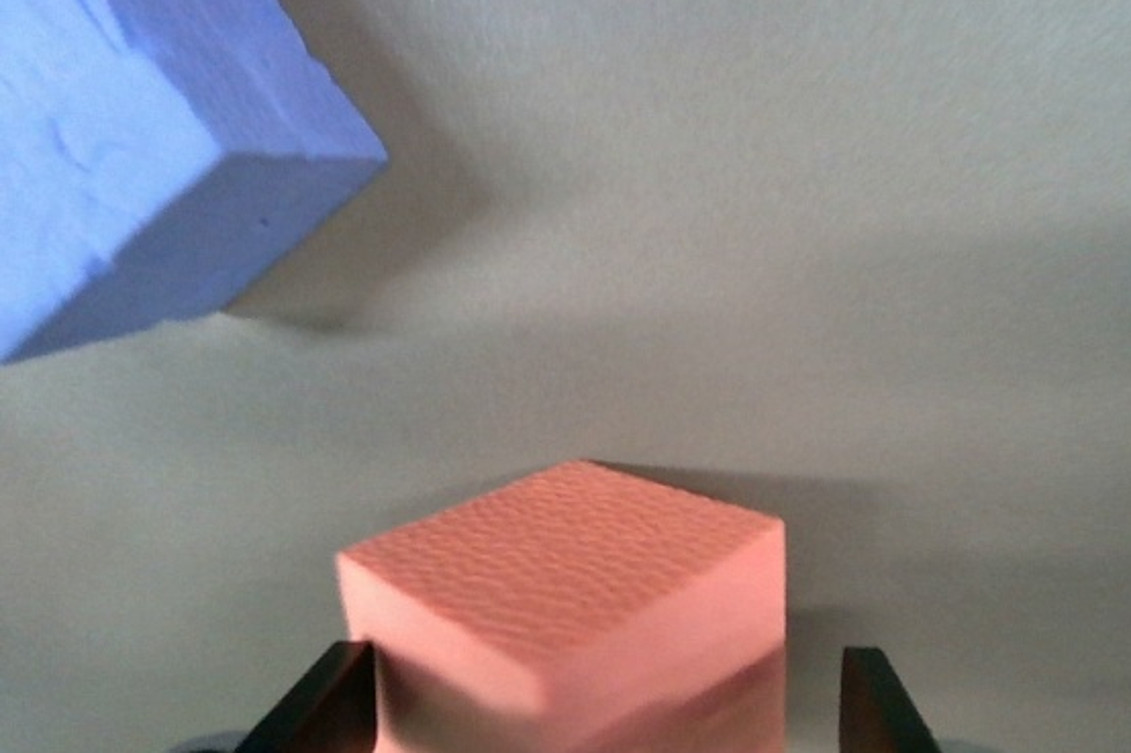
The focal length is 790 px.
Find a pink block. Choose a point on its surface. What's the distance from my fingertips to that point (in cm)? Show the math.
Where the fingertips would meet: pixel (610, 687), depth ≈ 16.4 cm
Pink block: pixel (578, 625), depth ≈ 12.6 cm
Forward = object depth − fingertip depth = 12.6 − 16.4 = -3.8 cm
Right of the fingertips ≈ -0.3 cm
Down from the fingertips ≈ -2.5 cm
Straight-line distance = √(forward² + right² + down²) = √((-3.8)² + (-0.3)² + (-2.5)²) = 4.6 cm
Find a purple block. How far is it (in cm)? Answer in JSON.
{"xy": [178, 139], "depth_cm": 11.7}
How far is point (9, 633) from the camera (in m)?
0.220
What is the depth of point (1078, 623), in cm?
17.8
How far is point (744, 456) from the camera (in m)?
0.178
